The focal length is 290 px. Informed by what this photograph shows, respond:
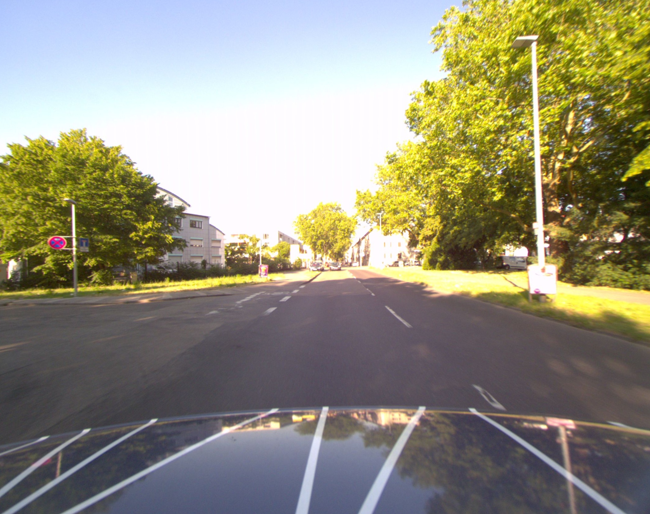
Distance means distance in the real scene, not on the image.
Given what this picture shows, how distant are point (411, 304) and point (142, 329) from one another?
8.57 meters

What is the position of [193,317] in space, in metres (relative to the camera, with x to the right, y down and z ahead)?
(-4.21, 1.93, 9.11)

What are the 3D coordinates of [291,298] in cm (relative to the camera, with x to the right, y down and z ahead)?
(-151, 186, 1285)

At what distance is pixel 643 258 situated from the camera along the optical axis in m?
11.7

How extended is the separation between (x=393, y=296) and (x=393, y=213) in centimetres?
2683

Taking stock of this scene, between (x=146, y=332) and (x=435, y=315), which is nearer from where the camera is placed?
(x=146, y=332)

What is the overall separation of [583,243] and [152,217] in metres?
25.9

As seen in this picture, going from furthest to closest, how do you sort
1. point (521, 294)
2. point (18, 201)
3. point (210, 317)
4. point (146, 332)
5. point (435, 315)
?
point (18, 201) → point (521, 294) → point (210, 317) → point (435, 315) → point (146, 332)

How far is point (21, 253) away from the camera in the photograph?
18.5 metres

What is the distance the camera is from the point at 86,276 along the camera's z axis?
21.5 m

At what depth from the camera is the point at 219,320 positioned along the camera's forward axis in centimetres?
847

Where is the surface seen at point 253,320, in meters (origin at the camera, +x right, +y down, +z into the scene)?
(-2.13, 1.89, 8.47)

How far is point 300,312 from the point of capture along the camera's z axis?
9.24 m

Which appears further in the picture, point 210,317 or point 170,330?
point 210,317

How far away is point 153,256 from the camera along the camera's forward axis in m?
20.6

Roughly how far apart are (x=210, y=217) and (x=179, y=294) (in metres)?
43.5

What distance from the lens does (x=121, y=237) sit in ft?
70.2

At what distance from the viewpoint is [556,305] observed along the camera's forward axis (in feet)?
27.5

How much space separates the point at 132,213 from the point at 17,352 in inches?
647

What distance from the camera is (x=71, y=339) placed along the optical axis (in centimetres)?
687

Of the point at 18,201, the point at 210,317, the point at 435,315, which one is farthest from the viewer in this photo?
the point at 18,201

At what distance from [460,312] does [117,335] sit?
9.45m
